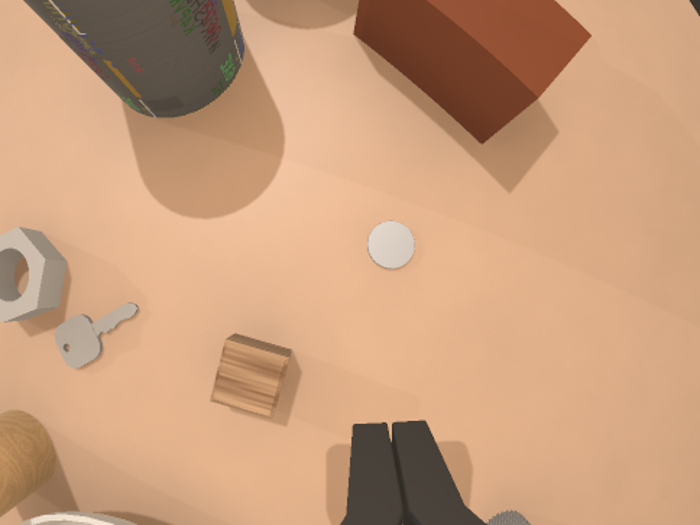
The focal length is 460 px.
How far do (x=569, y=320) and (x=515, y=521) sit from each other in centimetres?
10.2

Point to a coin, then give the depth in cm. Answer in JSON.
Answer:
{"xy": [391, 245], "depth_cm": 19.8}

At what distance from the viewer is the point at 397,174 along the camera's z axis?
0.664 feet

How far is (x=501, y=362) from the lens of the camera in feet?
0.663

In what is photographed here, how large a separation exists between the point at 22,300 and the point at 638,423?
12.45 inches

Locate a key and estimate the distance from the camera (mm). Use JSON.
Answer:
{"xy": [88, 334], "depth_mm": 184}

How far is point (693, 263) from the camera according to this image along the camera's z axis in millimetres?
215

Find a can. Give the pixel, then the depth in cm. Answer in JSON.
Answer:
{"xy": [135, 13], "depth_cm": 11.0}

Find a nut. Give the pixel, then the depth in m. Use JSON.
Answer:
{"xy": [5, 268], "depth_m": 0.176}

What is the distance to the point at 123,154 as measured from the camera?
0.193 meters

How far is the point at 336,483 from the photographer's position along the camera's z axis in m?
0.193

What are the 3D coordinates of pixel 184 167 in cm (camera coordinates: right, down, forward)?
(-7.4, -4.4, 19.5)

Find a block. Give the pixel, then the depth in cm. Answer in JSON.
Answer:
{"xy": [250, 375], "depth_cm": 16.7}

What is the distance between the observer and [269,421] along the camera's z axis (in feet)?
0.630

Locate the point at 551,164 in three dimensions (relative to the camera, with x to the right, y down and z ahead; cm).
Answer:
(10.0, -5.0, 21.0)

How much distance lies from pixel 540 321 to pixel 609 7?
0.650 ft

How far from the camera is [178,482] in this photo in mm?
187

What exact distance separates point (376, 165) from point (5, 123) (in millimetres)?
198

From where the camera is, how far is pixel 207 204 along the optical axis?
195 millimetres
